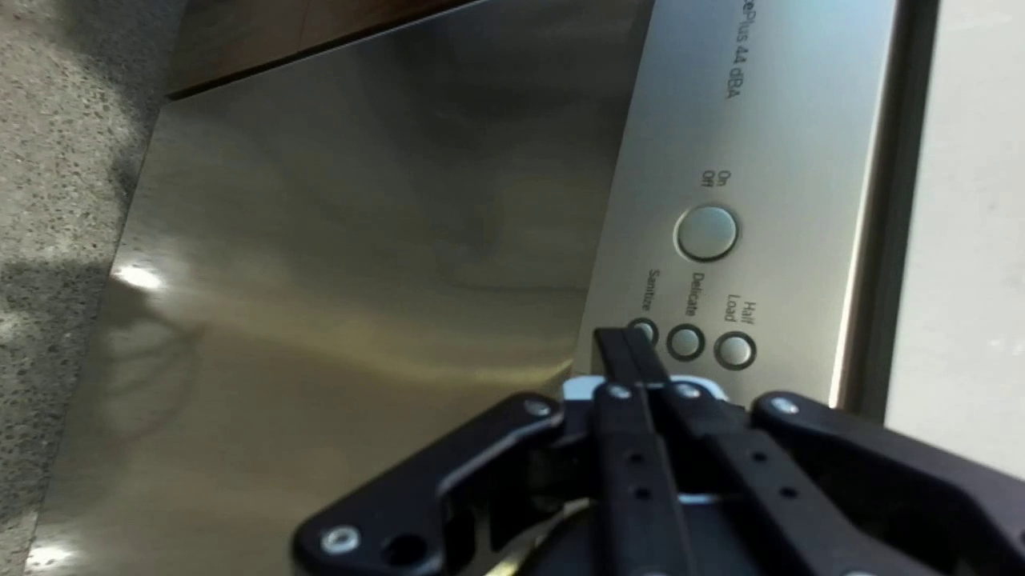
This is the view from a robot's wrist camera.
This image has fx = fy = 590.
Looking at the picture, what's the actual width of the power button located at (707, 232) (m)? Number only.
0.022
Estimate, in the real 3D scene, the distance from the dish washing machine located at (360, 240) to the power button located at (707, 232). Use m. Number only.
0.233
Estimate the camera's range to the power button located at (707, 232). Use m. Number only.
0.215
